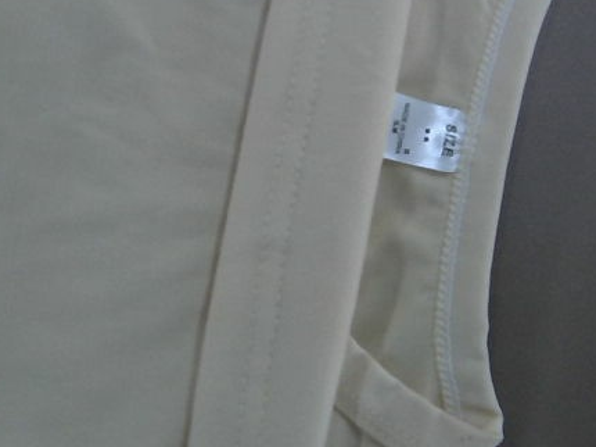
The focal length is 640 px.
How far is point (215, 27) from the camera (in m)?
0.198
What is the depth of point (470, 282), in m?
0.197
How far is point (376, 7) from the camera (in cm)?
19.2
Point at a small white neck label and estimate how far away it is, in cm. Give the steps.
Location: (424, 136)
Edges: (389, 125), (462, 142)
Size in the image = √((462 − 389)² + (142 − 125)²) = 75 px
True size ≈ 2.4 cm
Depth = focal length × true size ÷ size in the image = 640 × 2.4 ÷ 75 = 20.5 cm
